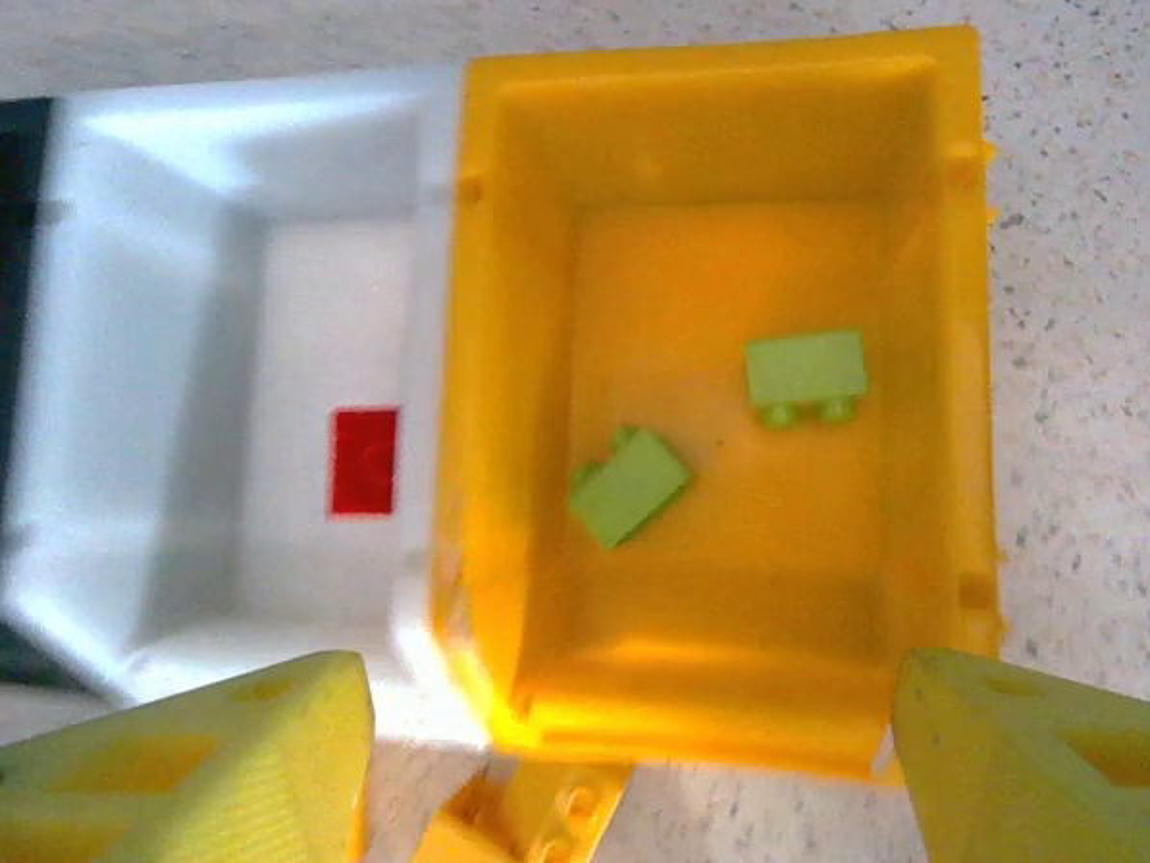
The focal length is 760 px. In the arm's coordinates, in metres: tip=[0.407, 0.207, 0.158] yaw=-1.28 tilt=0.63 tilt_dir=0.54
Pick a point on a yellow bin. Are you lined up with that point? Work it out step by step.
Yellow bin: pixel (713, 133)
Spot straight below the gripper: (713, 588)
Offset right in the image: about 0.007 m
Offset up in the image: about 0.121 m
Image right, in the arm's axes = (cos(yaw), sin(yaw)) = (cos(-1.28), sin(-1.28)) = (0.287, -0.958)
Image up, in the arm's axes = (-sin(yaw), cos(yaw)) = (0.958, 0.287)
Move = offset right * image right + offset up * image up = 0.007 * (0.287, -0.958) + 0.121 * (0.958, 0.287) = (0.118, 0.028) m
New position = tip + move = (0.407, 0.207) + (0.118, 0.028) = (0.525, 0.235) m
Length of the move = sqrt(0.118^2 + 0.028^2) = 0.121 m
Lined up (within 0.02 m)? 0.121 >= 0.02, so no
